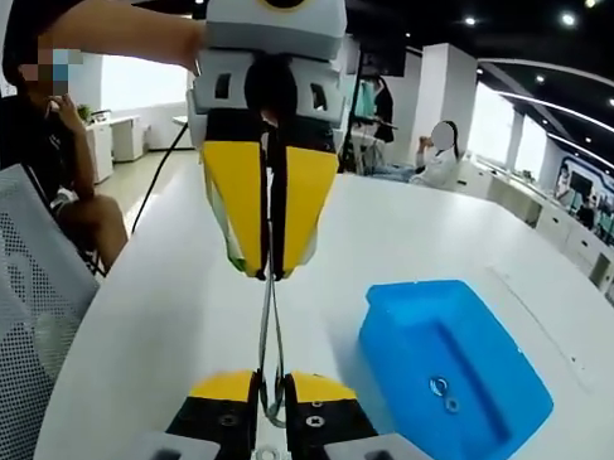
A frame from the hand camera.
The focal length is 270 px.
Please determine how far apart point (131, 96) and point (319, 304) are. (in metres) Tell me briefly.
4.72 meters or so.
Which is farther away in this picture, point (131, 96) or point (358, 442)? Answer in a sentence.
Point (131, 96) is the farther one.
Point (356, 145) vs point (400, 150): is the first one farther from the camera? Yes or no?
No.
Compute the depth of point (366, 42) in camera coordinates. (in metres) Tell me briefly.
Close to 1.55 meters.
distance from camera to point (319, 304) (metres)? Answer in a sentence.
I'd estimate 0.26 meters.
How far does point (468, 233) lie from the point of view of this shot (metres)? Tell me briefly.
Somewhere near 0.52 meters.
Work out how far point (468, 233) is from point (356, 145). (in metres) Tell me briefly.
Around 1.83 meters, point to point.
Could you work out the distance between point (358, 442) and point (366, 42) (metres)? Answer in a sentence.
The distance is about 2.10 meters.
